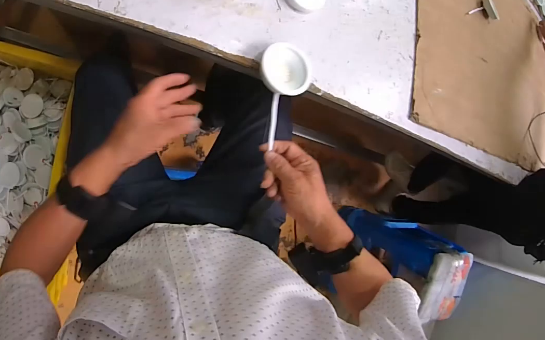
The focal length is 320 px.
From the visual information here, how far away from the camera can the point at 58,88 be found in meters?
0.78

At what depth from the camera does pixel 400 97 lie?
0.52 meters

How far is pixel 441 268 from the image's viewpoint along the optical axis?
95.7 cm

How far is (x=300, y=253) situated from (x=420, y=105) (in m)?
0.34

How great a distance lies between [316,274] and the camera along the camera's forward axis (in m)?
0.47

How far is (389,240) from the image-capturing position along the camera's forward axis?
1.18m

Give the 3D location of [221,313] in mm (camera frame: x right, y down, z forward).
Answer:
(-38, 121, 245)

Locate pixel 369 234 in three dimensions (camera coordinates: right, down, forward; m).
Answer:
(0.384, 0.260, 1.203)

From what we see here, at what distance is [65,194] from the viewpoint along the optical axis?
29.9 centimetres

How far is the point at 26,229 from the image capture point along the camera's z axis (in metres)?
0.28

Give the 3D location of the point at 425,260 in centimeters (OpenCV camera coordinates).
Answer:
(52.9, 32.7, 98.0)

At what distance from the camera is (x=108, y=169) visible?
0.33 metres

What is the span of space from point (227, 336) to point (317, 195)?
24.0 centimetres

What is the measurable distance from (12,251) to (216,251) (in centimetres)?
24.2

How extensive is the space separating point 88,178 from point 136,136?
74 millimetres

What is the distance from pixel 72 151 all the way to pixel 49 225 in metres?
0.23

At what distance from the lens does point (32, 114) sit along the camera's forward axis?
69.5cm
